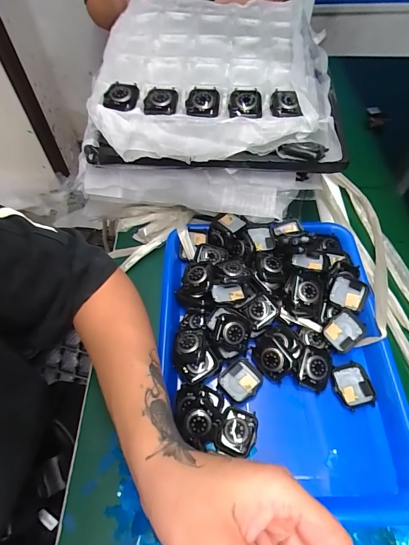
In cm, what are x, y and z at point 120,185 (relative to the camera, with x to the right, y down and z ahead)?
(-10.5, -10.9, 41.6)

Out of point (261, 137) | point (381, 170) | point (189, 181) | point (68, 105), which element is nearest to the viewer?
point (261, 137)

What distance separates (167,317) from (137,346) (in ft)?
0.40

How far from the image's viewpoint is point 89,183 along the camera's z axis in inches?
16.10

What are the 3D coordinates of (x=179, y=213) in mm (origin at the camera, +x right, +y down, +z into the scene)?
(-36, -85, 483)

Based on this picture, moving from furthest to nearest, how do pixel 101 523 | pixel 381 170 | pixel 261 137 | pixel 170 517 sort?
1. pixel 381 170
2. pixel 261 137
3. pixel 101 523
4. pixel 170 517

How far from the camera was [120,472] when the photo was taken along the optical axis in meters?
0.33

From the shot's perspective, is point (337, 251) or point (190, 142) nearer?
point (190, 142)

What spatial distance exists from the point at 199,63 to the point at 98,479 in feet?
1.65

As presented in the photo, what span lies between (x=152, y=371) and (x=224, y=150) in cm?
25.4

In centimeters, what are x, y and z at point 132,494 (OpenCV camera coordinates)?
(-6.8, 20.9, 31.4)

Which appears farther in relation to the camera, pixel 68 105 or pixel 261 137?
pixel 68 105

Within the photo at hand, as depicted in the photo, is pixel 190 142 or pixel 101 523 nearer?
pixel 101 523

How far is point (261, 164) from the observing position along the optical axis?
38.5 cm

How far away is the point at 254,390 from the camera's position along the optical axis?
0.36 m

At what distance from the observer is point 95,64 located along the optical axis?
49.92 inches

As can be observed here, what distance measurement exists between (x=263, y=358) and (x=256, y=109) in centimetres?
28.3

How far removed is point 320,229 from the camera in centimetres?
45.4

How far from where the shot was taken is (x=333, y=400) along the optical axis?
35.4 centimetres

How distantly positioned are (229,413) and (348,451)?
12.1 cm

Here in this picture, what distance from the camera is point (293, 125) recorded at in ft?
1.21

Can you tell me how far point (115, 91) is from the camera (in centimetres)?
40.0

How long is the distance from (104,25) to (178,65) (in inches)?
32.42
